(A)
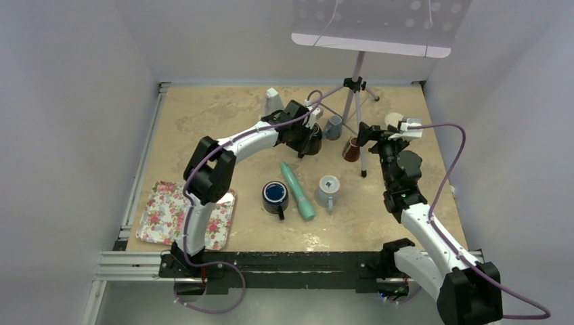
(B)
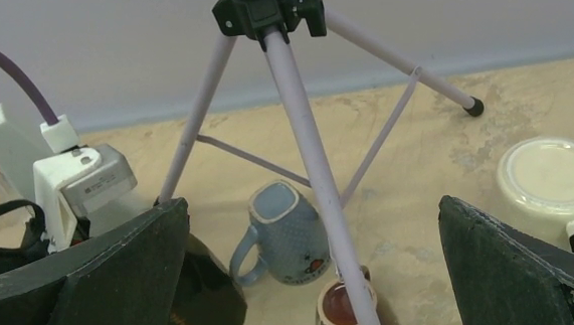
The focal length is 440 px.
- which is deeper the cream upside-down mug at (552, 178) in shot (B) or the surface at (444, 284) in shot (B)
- The surface at (444, 284) in shot (B).
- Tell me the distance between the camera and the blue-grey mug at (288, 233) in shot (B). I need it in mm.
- 369 mm.
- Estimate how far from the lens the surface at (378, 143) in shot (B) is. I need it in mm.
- 394 mm.
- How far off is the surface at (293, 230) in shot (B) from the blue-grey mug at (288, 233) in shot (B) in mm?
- 5 mm.
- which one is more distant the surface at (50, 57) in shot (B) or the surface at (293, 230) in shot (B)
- The surface at (50, 57) in shot (B).
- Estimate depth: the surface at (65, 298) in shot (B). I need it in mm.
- 79 mm.
